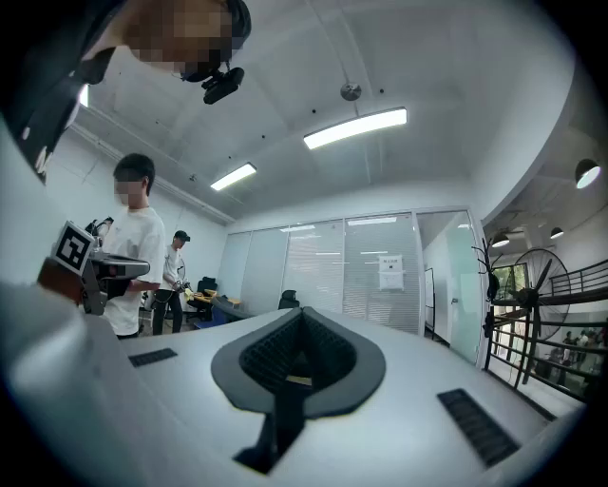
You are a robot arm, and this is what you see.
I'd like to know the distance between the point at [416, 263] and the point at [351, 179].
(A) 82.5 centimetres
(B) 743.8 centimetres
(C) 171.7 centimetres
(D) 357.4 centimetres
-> C
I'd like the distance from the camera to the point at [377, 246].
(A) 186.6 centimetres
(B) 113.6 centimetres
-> A
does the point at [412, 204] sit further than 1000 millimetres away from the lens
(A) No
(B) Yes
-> B
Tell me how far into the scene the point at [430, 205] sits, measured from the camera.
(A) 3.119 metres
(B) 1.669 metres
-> B
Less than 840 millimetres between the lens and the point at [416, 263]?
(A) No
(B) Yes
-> A
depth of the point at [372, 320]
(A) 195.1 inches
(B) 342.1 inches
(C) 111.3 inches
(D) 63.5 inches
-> D
